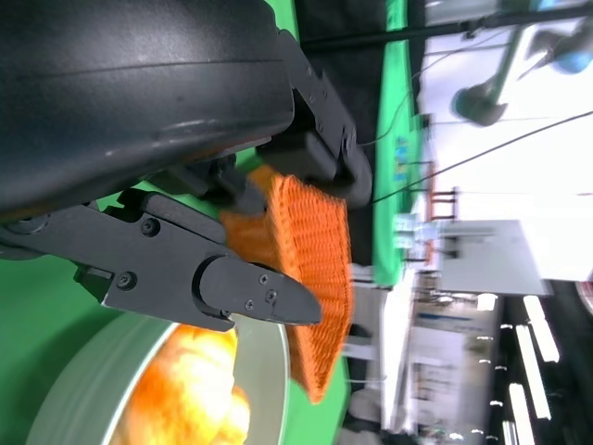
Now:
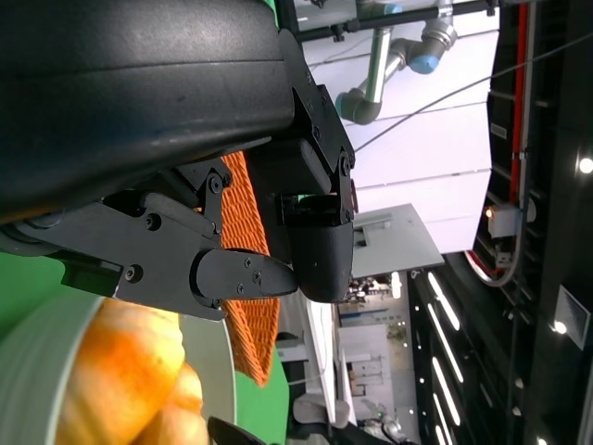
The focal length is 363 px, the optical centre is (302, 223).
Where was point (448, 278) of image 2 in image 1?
[550, 304]
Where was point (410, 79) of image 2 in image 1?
[552, 77]
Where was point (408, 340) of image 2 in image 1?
[486, 357]
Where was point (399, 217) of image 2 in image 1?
[502, 233]
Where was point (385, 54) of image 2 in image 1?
[524, 49]
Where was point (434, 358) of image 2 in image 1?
[512, 384]
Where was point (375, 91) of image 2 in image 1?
[503, 90]
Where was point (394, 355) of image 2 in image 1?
[467, 368]
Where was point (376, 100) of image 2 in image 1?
[502, 101]
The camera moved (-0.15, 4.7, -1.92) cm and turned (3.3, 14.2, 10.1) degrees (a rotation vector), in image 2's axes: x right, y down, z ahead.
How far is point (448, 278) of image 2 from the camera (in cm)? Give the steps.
Match in image 1: (550, 304)
Lens distortion: small
Without the rotation = (550, 304) rotated by (-3.3, -14.2, -10.1) degrees = (448, 282)
Shift in y = 282 − 278 = 4 px, too small to triangulate
Estimated depth ≈ 545.2 cm
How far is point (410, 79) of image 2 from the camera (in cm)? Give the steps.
Match in image 1: (552, 77)
Lens distortion: small
Without the rotation = (552, 77) rotated by (-3.3, -14.2, -10.1) degrees = (411, 87)
Shift in y = 87 − 79 = 8 px, too small to triangulate
Estimated depth ≈ 188.9 cm
